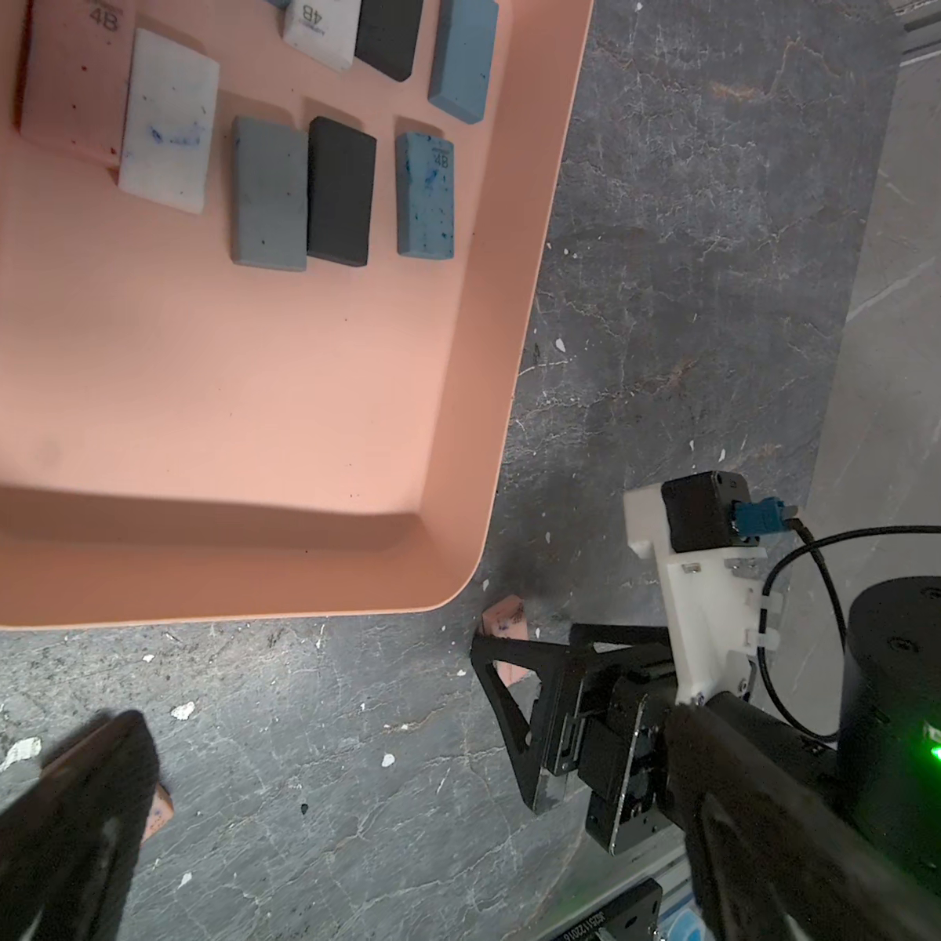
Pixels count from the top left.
How far does the blue eraser near (x=423, y=154) sit to either side of the jaws, in centimeters? Use a full sentence. -> The lateral move that lines the hand up with the blue eraser near (x=423, y=154) is 0.4 cm to the right.
Is the pink eraser near (x=78, y=60) left or right of the gripper, and by how much, in centimeters? Use a full sentence. -> The off-center distance of the pink eraser near (x=78, y=60) from the gripper centerline is 9.5 cm to the left.
How far does the TCP still need to travel forward to reach the level of the white eraser near (x=172, y=86), in centimeters? Use a full sentence. -> Depth-wise, along the approach, the white eraser near (x=172, y=86) lies in front of the fingers by 12.9 cm.
Please report the left/right offset of the shallow salmon-pink plastic storage box near (x=198, y=436) from the gripper. Answer in centimeters. Use a full sentence. -> The left/right gap between the gripper fingers and the shallow salmon-pink plastic storage box near (x=198, y=436) measures 7.8 cm to the left.
The white eraser near (x=172, y=86), relative to the gripper: left side or right side? Use a full sentence. -> From the hand's current position, the white eraser near (x=172, y=86) is to the left.
remaining gripper advance to the blue eraser near (x=423, y=154), in centimeters? Use a full sentence. -> The forward offset of the blue eraser near (x=423, y=154) from the gripper's fingertips along the gripper's pointing direction is 17.6 cm.
